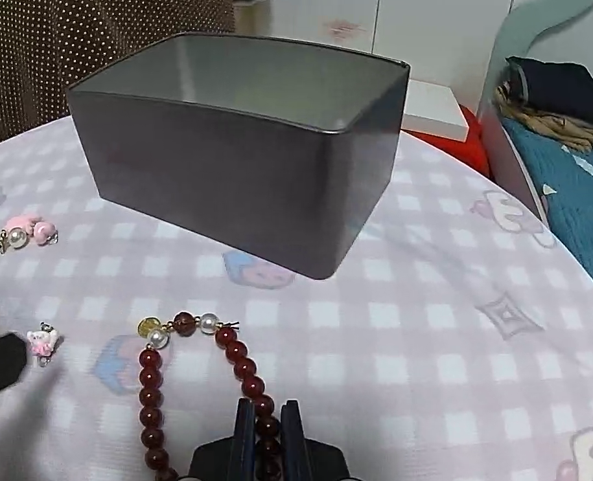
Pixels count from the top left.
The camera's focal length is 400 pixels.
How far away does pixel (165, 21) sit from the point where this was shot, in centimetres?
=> 63.4cm
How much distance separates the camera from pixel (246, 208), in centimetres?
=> 16.0cm
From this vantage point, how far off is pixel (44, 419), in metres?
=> 0.116m
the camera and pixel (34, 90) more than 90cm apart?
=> no
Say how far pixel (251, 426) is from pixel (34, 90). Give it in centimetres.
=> 72.5cm
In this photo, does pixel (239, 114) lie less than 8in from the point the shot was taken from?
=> yes
